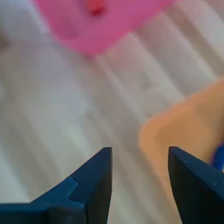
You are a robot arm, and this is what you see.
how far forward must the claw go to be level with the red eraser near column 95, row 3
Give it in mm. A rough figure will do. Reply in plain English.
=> Estimated 214 mm.
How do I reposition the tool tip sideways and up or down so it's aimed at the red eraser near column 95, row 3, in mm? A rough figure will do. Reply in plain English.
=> Just 44 mm to the left and 91 mm up.
